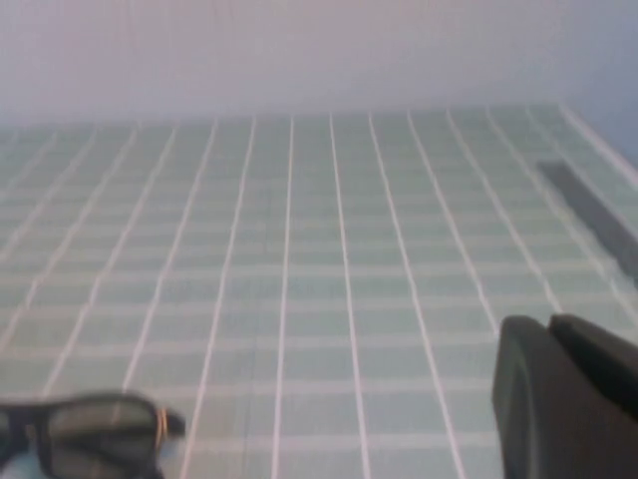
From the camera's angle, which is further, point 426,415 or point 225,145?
point 225,145

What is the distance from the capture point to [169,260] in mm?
497

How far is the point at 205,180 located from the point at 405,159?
209 mm

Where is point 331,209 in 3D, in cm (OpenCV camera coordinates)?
(1.3, -4.0, 55.9)

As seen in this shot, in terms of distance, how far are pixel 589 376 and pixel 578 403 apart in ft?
0.036

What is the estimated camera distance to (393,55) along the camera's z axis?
69.9 centimetres

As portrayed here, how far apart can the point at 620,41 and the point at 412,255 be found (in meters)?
0.406

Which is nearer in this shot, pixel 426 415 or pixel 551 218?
pixel 426 415

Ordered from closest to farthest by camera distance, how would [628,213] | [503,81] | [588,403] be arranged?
[588,403] < [628,213] < [503,81]

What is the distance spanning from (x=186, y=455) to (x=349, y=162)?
0.385 metres

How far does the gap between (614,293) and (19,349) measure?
1.351 feet

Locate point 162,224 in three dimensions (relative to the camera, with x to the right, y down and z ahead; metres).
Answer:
(-0.139, -0.026, 0.547)

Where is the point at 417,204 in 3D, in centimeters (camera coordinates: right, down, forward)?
(9.2, -4.4, 55.4)

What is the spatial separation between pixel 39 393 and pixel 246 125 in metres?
0.457

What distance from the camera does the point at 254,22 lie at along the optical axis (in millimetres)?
684

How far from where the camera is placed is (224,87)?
0.727 metres

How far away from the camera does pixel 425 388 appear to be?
1.210 ft

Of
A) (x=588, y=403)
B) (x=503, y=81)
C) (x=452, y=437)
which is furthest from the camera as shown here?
(x=503, y=81)

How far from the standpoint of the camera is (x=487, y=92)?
720 millimetres

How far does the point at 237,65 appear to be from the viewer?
712mm

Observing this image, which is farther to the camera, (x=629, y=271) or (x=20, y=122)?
(x=20, y=122)

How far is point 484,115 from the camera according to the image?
726 millimetres

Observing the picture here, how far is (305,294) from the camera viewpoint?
1.465 ft
